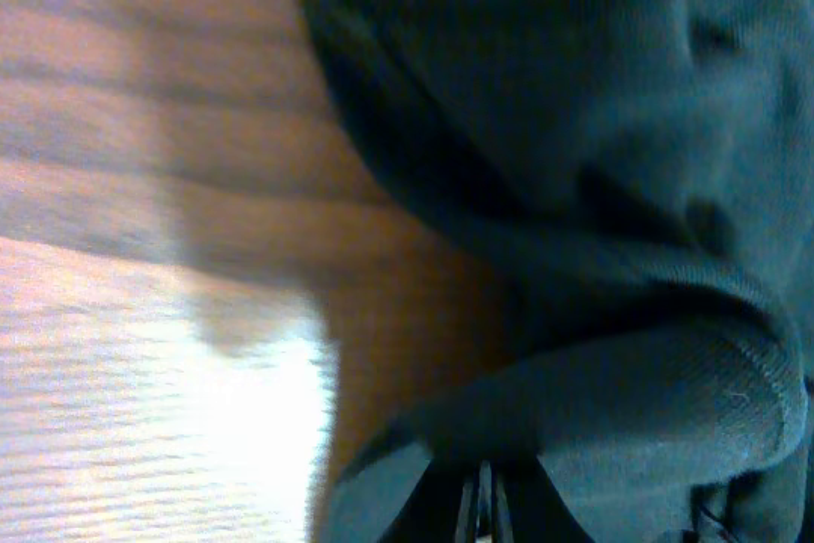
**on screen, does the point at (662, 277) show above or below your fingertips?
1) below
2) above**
2

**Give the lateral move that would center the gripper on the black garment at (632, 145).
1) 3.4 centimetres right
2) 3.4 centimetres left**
1

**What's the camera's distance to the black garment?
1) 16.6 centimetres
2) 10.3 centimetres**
2

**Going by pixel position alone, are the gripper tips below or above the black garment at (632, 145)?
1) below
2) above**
1

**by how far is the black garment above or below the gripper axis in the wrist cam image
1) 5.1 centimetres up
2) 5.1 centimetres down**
1

